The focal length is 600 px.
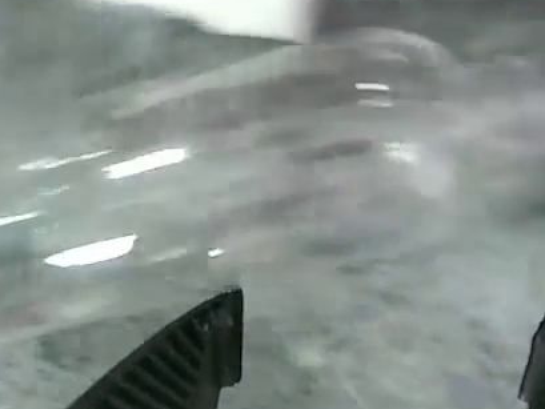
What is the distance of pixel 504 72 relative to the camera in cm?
12.7

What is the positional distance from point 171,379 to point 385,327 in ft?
0.22

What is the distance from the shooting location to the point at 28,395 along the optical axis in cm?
17.0

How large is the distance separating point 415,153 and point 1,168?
0.10 meters

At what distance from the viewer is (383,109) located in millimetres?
132

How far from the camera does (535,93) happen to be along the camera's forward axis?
12.8cm

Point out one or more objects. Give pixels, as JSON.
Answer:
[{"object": "blurred clear bottle", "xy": [268, 176]}]

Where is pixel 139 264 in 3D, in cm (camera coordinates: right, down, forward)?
(-3.3, 1.5, 15.2)

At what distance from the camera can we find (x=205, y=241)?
5.81 inches

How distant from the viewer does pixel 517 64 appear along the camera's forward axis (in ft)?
0.41

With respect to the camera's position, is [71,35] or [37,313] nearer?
[71,35]

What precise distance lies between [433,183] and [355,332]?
0.04 meters

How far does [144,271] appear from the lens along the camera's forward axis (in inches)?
5.99

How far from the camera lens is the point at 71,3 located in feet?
0.43

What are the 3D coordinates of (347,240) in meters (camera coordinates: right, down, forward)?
(0.018, 0.009, 0.144)

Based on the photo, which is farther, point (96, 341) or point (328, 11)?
point (96, 341)

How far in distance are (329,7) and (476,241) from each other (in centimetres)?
6.4
